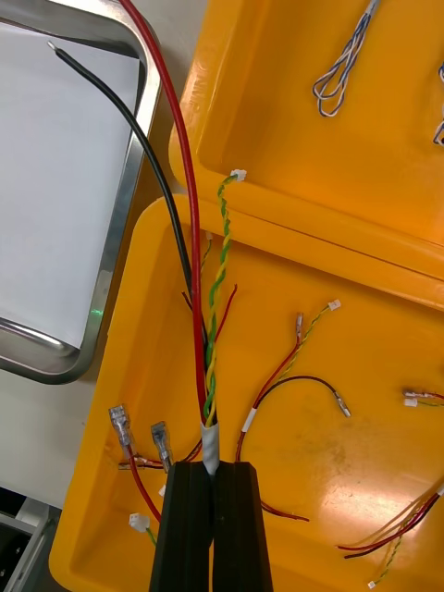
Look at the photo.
- Please tell me the depth of the spot at pixel [162, 282] as seen from the camera. Answer in a sentence.
- The range from the camera to the spot at pixel [162, 282] is 0.239 m.
- Which is at a greater distance from the camera, the spot at pixel [37, 402] or the spot at pixel [409, 94]? Answer in a sentence.
- Of the spot at pixel [37, 402] and the spot at pixel [409, 94], the one sitting further away is the spot at pixel [37, 402].
- how far apart the metal tray at [129, 195] and the spot at pixel [37, 402]
Answer in a sentence.
- In the real scene, the metal tray at [129, 195] and the spot at pixel [37, 402] are separated by 0.207 m, point to point.
- depth from camera for the metal tray at [129, 195]
Answer in a sentence.
- The range from the camera to the metal tray at [129, 195] is 0.233 m.
- Compare the spot at pixel [104, 152] with the spot at pixel [218, 92]: which one is closer to the camera? Answer in a sentence.
- From the camera's viewpoint, the closer of the spot at pixel [104, 152] and the spot at pixel [218, 92] is the spot at pixel [218, 92].
- How far does the camera sit from the spot at pixel [362, 472]? Answer in a sentence.
- Measured from the camera, the spot at pixel [362, 472] is 0.293 m away.
